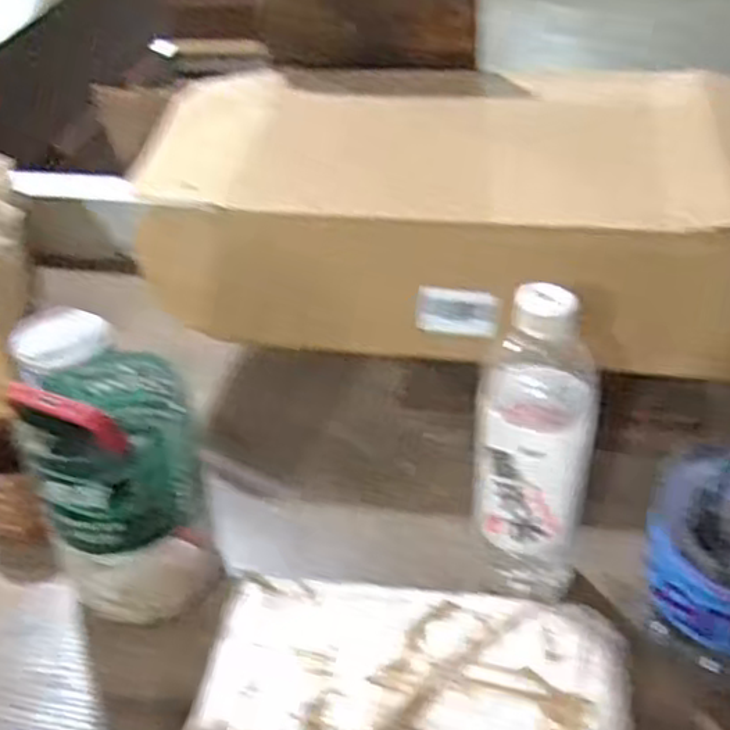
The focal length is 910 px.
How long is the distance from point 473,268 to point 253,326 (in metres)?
0.176

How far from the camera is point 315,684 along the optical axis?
1.653ft

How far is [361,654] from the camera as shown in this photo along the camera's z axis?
51.5 centimetres

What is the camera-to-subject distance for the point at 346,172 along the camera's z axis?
0.689 metres

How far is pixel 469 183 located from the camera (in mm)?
671

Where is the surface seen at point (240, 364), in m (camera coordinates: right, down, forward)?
(-0.109, -0.001, 0.804)

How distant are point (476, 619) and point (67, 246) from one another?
0.643 meters

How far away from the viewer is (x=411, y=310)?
64.7cm

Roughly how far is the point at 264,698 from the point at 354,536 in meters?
0.175

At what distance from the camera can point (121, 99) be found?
38.12 inches

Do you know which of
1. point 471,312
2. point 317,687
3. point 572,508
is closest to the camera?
point 317,687

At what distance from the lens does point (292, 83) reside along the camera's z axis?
824mm

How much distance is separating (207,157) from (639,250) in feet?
1.114

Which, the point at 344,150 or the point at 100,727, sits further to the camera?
the point at 344,150

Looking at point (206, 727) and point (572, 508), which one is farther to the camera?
point (572, 508)

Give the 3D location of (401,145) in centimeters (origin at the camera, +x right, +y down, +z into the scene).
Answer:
(2.9, -17.4, 71.8)

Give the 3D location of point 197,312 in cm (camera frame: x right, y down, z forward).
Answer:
(-12.8, -4.0, 69.7)

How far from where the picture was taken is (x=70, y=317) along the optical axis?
665 mm

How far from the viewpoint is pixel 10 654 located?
0.594 meters

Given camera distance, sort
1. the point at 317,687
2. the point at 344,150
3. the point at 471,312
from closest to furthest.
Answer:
the point at 317,687 → the point at 471,312 → the point at 344,150

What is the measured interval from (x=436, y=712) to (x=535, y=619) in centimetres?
8.4

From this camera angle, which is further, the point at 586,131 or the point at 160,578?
the point at 586,131

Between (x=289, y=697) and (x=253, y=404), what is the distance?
31.3 cm
